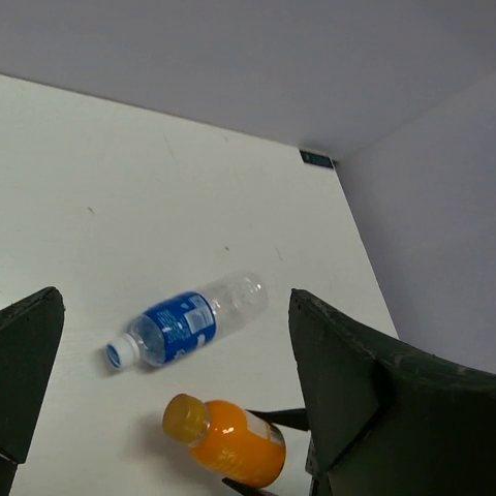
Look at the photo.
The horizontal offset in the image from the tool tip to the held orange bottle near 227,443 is 4 cm to the right.
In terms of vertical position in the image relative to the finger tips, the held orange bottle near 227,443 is further down.
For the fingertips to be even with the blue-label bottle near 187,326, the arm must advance 12 cm.
